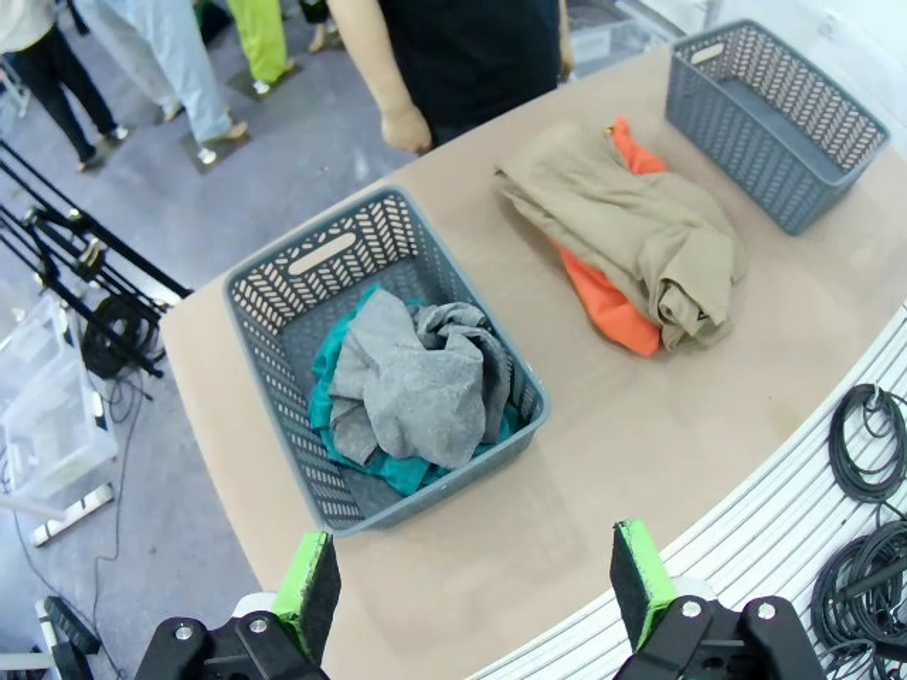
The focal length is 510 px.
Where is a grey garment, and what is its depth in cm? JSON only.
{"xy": [407, 397], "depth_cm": 43.3}
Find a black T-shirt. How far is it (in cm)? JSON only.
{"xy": [474, 57], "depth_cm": 72.5}
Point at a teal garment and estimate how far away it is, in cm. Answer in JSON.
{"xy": [407, 475], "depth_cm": 50.8}
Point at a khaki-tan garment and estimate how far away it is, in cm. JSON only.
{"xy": [659, 237], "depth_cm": 49.6}
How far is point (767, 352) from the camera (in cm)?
54.3
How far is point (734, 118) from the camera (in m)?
0.547
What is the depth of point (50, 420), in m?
1.536
